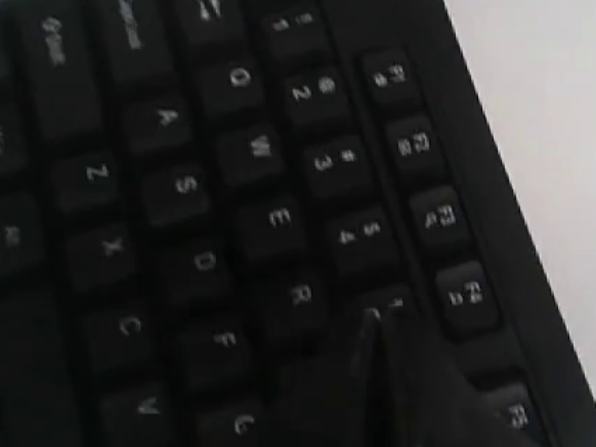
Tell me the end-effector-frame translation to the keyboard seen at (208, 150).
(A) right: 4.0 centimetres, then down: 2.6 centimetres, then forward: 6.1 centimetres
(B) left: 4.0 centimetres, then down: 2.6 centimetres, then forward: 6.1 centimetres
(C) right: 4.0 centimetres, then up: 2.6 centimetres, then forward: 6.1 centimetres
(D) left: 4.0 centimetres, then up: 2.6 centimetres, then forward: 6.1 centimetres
D
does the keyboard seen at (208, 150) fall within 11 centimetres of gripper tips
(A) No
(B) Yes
B
